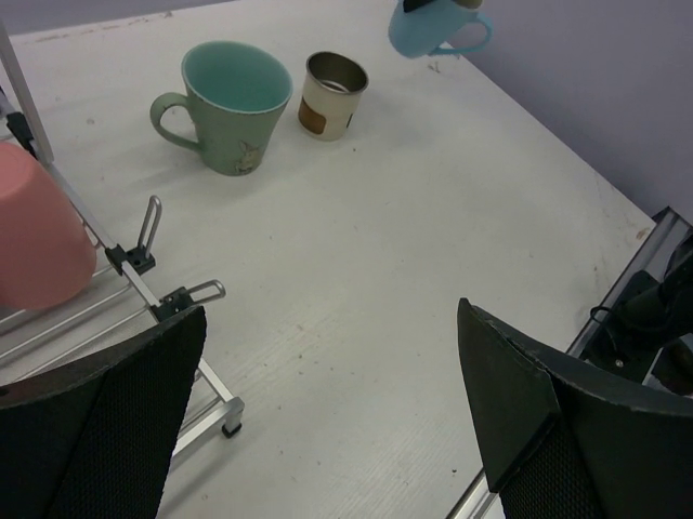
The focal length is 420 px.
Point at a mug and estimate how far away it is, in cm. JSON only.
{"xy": [236, 83], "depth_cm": 45.9}
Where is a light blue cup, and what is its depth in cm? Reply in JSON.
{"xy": [417, 32], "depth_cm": 49.7}
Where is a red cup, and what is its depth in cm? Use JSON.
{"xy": [47, 249], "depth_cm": 27.5}
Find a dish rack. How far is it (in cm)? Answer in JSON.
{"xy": [25, 330], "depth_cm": 34.0}
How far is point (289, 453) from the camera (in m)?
0.35
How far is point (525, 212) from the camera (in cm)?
60.0
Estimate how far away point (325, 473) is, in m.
0.35
